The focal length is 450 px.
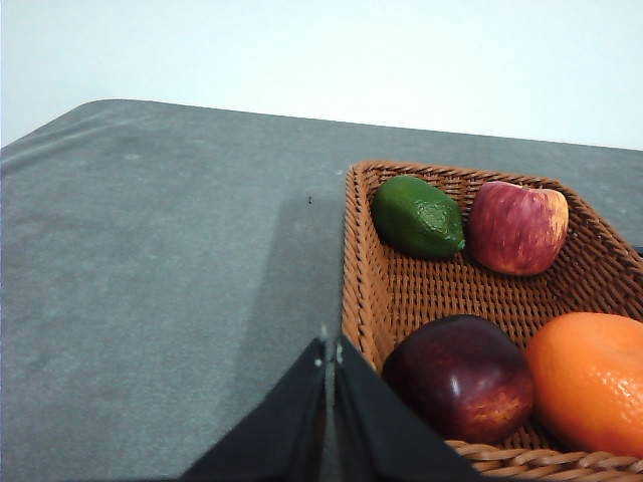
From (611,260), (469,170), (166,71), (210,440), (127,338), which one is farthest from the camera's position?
(166,71)

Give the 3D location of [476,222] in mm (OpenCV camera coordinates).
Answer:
(109, -14, 351)

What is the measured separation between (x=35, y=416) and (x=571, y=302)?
1.122ft

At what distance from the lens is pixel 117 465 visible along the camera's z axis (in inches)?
8.50

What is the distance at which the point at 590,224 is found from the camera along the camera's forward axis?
0.35 m

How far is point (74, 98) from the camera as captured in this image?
709 mm

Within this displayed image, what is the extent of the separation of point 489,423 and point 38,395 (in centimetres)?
22.9

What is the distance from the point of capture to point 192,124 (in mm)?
647

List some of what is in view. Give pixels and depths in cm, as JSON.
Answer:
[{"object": "dark red fruit", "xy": [460, 378], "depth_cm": 19.6}, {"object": "basket", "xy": [366, 272], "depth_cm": 25.6}, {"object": "green fruit", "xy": [418, 216], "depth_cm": 35.0}, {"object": "orange", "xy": [588, 380], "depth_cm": 20.6}, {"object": "red-yellow apple", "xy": [517, 228], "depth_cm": 32.8}]

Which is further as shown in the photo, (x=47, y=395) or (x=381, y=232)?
(x=381, y=232)

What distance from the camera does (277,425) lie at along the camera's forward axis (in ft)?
0.27

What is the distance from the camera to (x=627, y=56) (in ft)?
2.17

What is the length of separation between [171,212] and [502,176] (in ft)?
1.00

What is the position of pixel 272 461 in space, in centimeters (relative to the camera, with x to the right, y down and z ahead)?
(-1.0, 3.5, 7.2)

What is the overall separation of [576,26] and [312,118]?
15.57 inches

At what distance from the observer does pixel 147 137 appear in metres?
0.59

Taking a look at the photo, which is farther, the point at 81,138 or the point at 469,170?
the point at 81,138

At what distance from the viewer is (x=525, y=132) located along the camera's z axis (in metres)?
0.72
